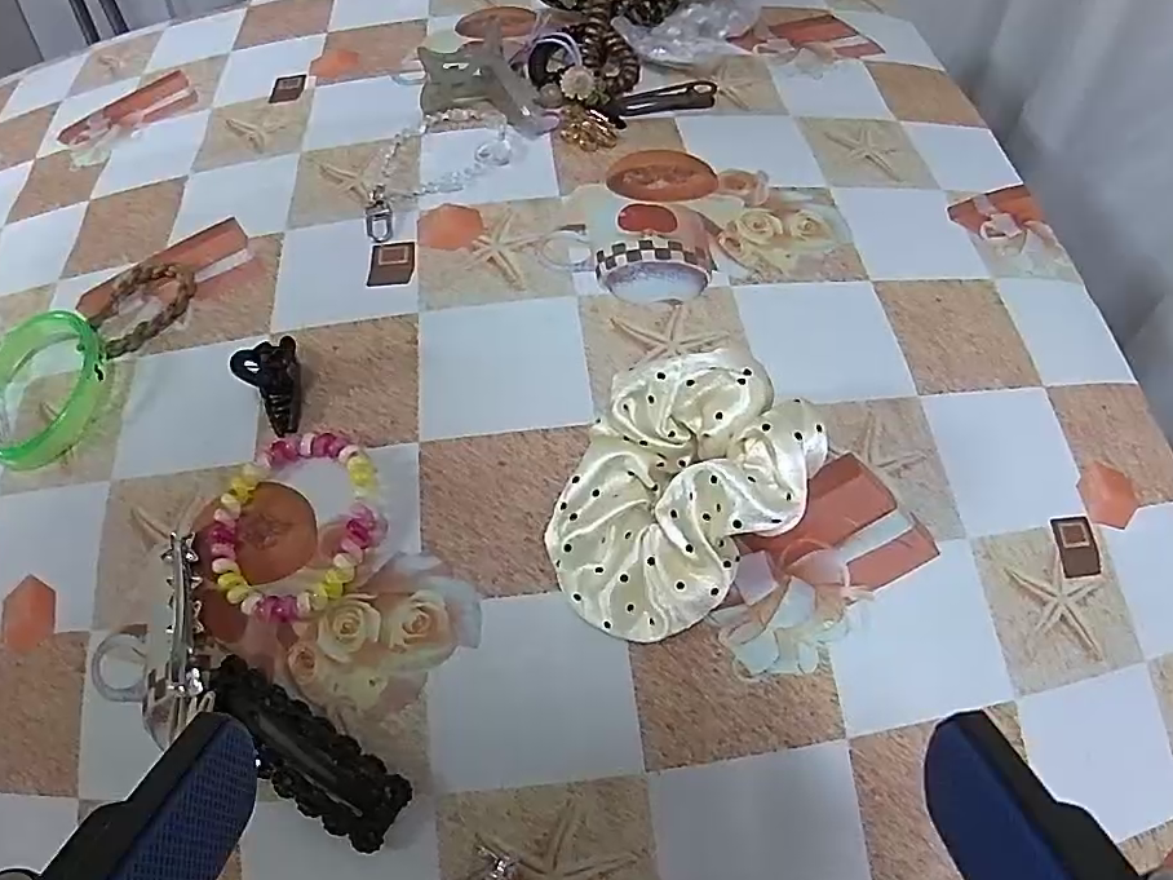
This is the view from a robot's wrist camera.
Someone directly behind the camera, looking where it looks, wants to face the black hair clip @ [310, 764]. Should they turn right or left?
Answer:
Left
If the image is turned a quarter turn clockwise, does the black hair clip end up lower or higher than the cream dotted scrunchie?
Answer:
Higher
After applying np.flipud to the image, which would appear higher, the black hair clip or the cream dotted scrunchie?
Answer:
The black hair clip
